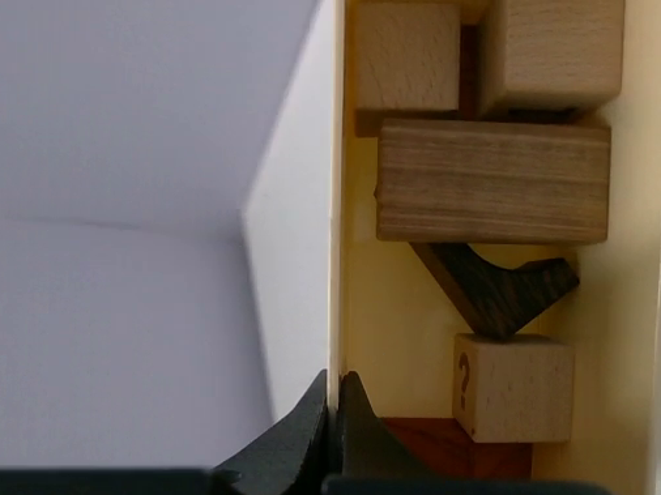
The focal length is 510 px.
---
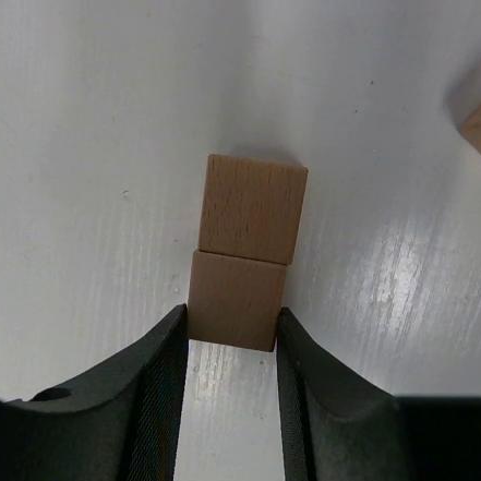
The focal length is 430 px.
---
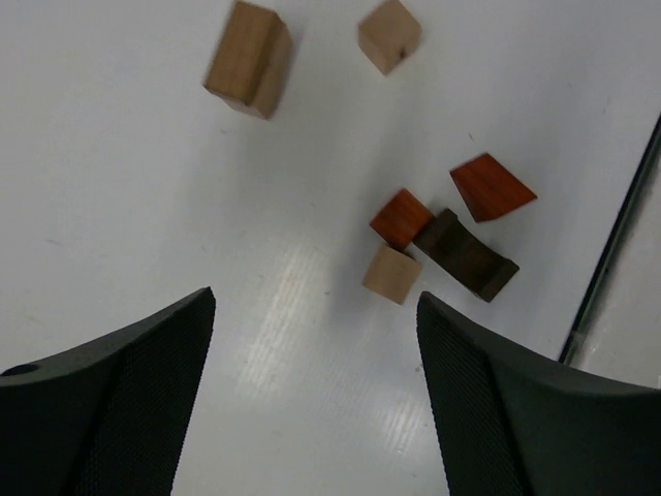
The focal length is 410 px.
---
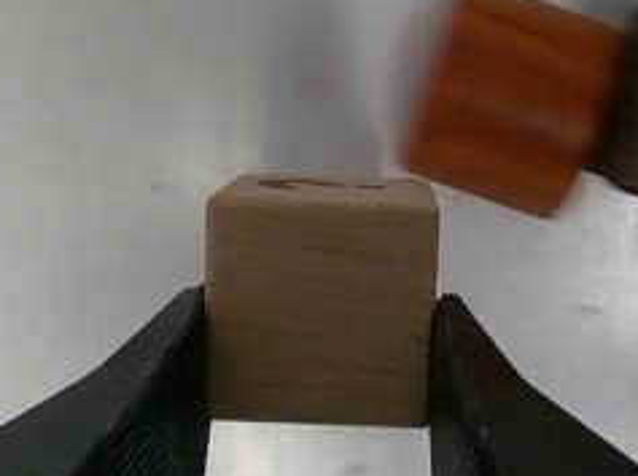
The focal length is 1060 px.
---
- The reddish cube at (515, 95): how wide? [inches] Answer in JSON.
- {"estimate_in": 1.2}
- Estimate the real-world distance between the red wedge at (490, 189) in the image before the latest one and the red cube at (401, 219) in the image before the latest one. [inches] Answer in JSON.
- {"estimate_in": 2.3}
